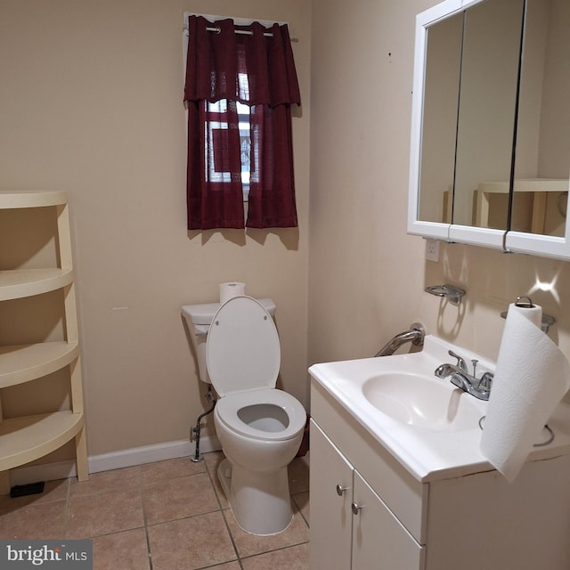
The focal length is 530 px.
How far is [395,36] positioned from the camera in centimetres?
187

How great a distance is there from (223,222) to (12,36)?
3.90ft

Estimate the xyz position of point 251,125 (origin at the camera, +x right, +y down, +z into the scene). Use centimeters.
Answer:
(-16, -77, 256)

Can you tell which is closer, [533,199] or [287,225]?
[533,199]

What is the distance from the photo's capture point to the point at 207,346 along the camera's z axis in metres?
2.43

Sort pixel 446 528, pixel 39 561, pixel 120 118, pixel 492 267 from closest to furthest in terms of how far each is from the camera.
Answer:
pixel 446 528 → pixel 492 267 → pixel 39 561 → pixel 120 118

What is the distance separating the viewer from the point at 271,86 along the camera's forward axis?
2570 millimetres

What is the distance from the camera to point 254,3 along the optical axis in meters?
2.53

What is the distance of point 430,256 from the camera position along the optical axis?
175cm

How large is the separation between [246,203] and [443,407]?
5.08ft

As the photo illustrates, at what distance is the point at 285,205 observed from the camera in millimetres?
2664

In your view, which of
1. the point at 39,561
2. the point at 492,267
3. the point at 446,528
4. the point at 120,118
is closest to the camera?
the point at 446,528

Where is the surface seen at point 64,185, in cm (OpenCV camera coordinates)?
(-100, -45, 241)

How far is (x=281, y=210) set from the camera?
2.67 meters

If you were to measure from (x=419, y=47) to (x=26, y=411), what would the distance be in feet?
7.52

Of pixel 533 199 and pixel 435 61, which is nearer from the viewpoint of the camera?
pixel 533 199

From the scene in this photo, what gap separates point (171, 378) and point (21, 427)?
0.71m

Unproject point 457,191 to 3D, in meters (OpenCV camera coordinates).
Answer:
(0.49, -0.27, 1.50)

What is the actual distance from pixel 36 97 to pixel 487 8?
6.13 feet

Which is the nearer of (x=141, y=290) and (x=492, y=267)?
(x=492, y=267)

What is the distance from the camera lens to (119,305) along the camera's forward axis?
2586mm

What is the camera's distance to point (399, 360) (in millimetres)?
1704

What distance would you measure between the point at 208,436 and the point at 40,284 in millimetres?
1215
